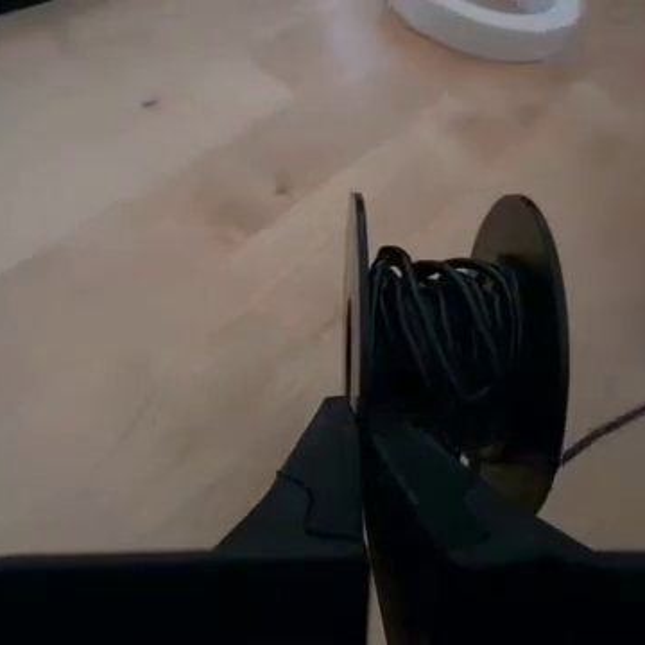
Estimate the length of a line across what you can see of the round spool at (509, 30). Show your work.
Actual span ≈ 8.9 cm
Opposite edges: (414, 30), (574, 30)
Span in the image = 574 − 414 = 160 px
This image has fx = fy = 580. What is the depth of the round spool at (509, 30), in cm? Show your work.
Distance from the camera = focal length × actual span / span in the image = 580 × 8.9 / 160 = 32.3 cm
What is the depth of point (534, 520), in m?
0.064
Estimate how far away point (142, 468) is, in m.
0.155
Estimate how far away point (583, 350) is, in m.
0.208
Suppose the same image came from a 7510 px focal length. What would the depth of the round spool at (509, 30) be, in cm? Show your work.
Distance from the camera = focal length × actual span / span in the image = 7510 × 8.9 / 160 = 417.7 cm
